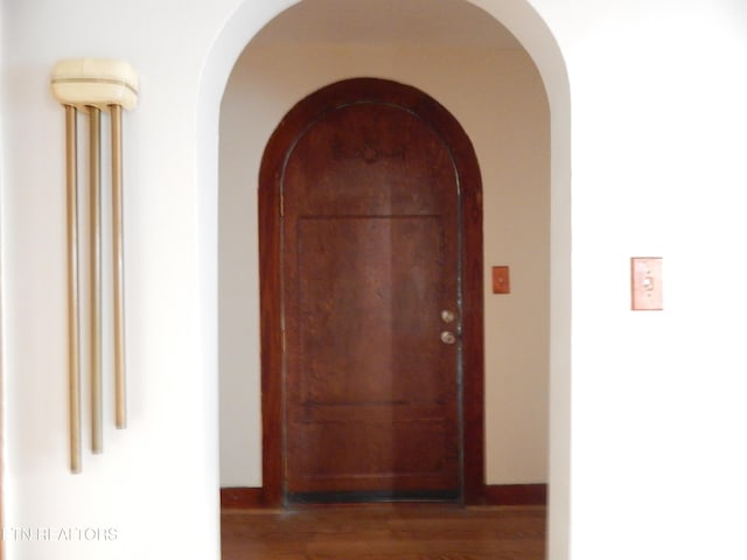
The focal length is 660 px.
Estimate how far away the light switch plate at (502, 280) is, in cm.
311.7
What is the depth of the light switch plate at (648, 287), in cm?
158.7
